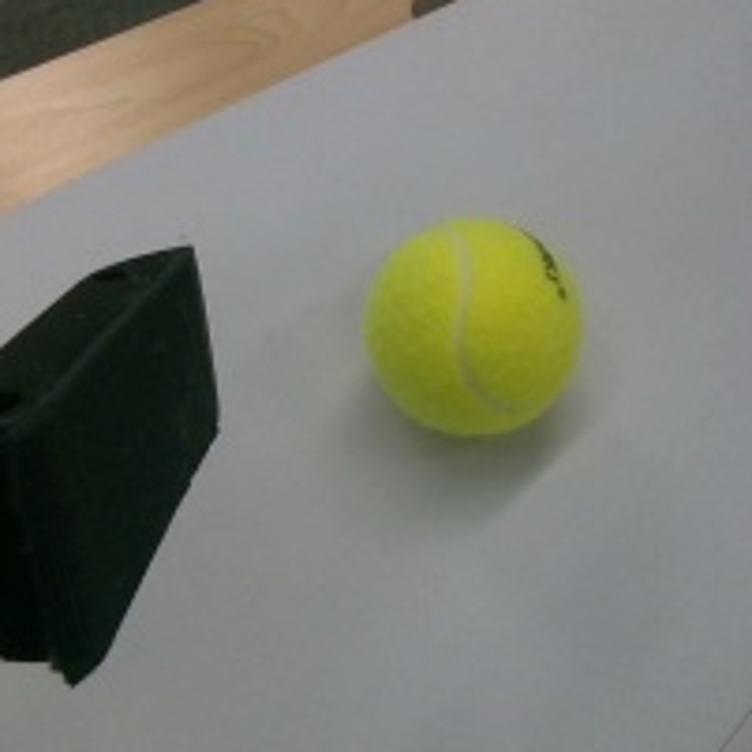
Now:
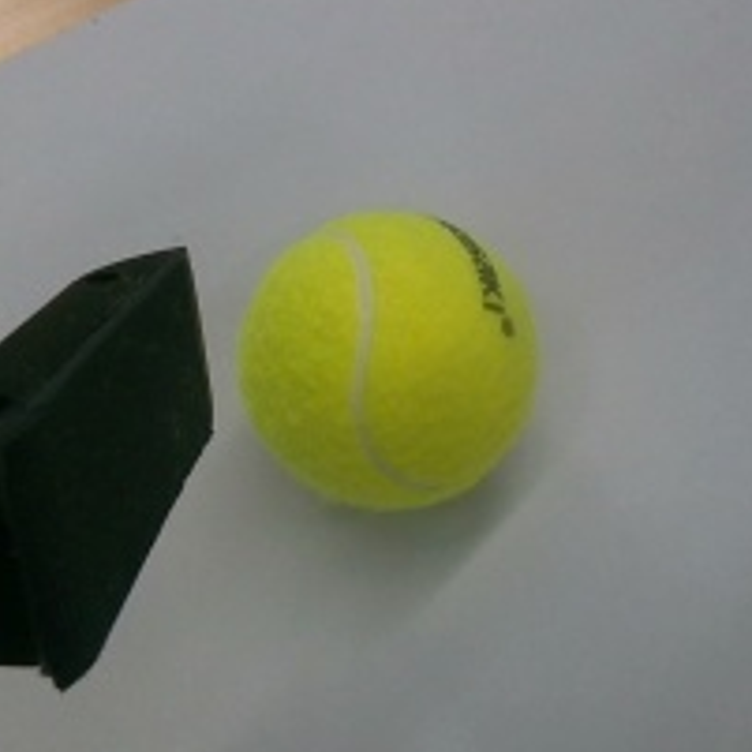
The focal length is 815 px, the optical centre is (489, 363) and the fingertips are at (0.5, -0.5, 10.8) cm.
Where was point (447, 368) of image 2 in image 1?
[522, 313]
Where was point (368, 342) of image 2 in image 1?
[467, 294]
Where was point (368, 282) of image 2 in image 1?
[467, 255]
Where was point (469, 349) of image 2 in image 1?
[537, 301]
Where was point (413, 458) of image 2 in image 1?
[497, 379]
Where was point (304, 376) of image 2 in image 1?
[422, 318]
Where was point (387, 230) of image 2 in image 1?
[479, 225]
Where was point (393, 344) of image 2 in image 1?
[484, 295]
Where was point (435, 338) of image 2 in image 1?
[514, 292]
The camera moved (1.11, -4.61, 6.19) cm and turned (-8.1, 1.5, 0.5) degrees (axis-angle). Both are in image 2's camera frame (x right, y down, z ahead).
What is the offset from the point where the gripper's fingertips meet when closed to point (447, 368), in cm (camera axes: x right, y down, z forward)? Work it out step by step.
In image 1: (522, 313)
Lens distortion: small
With the camera's turn undone = (522, 313) rotated by (8.1, -1.5, -0.5) degrees = (500, 195)
Shift in y = 195 - 368 = -173 px
Pixels from centre = 195 - 363 = -168 px
Depth = (focal length * move down - pixels from centre * move ahead) / shift = (815 * (-4.61) - (-168) * 6.19) / (-173) = (-3757.15 - (-1039.92)) / (-173) = -2717.23 / (-173) = 15.7 cm
Right of the camera = (x - centre x) * depth / focal length = (447 - 489) * 15.7 / 815 = -0.8 cm
Down from the camera = (y - centre y) * depth / focal length = (368 - 363) * 15.7 / 815 = 0.1 cm
Offset = (right, down, depth) - fingertips = (-0.8, 0.1, 15.7) - (0.5, -0.5, 10.8) = (-1.3, 0.6, 4.9) cm
Would closing now pinch that exact spot? no
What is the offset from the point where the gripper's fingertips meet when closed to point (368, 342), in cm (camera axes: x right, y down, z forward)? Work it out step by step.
In image 1: (467, 294)
Lens distortion: small
With the camera's turn undone = (467, 294) rotated by (8.1, -1.5, -0.5) degrees = (444, 176)
Shift in y = 176 - 342 = -166 px
Pixels from centre = 176 - 363 = -187 px
Depth = (focal length * move down - pixels from centre * move ahead) / shift = (815 * (-4.61) - (-187) * 6.19) / (-166) = (-3757.15 - (-1157.53)) / (-166) = -2599.62 / (-166) = 15.7 cm
Right of the camera = (x - centre x) * depth / focal length = (368 - 489) * 15.7 / 815 = -2.3 cm
Down from the camera = (y - centre y) * depth / focal length = (342 - 363) * 15.7 / 815 = -0.4 cm
Offset = (right, down, depth) - fingertips = (-2.3, -0.4, 15.7) - (0.5, -0.5, 10.8) = (-2.8, 0.1, 4.9) cm
Would closing now pinch that exact spot? no
